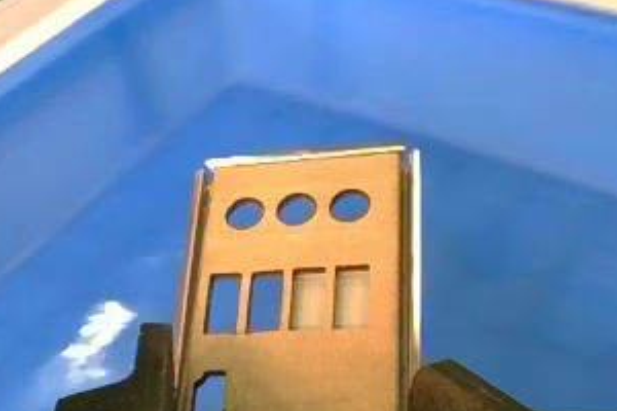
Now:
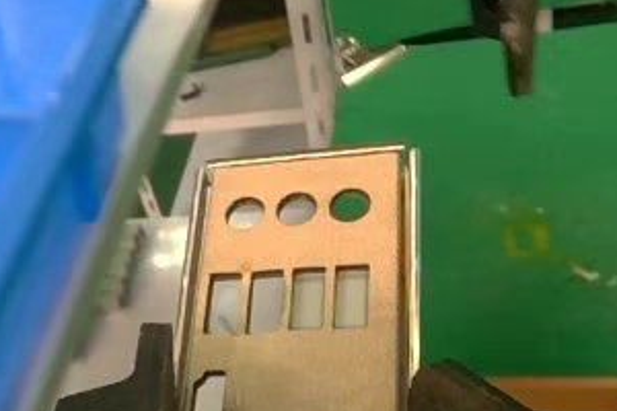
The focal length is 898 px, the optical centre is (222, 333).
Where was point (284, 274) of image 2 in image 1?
moved
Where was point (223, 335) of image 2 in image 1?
moved
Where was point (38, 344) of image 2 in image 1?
out of view
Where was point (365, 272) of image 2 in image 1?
moved
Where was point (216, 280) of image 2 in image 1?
moved
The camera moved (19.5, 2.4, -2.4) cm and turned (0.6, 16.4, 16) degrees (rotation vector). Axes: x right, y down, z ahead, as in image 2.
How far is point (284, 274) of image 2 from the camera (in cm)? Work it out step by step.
In image 1: it moved, so can't triangulate
Estimated depth ≈ 18.6 cm
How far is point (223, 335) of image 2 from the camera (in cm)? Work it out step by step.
In image 1: it moved, so can't triangulate
Estimated depth ≈ 18.1 cm
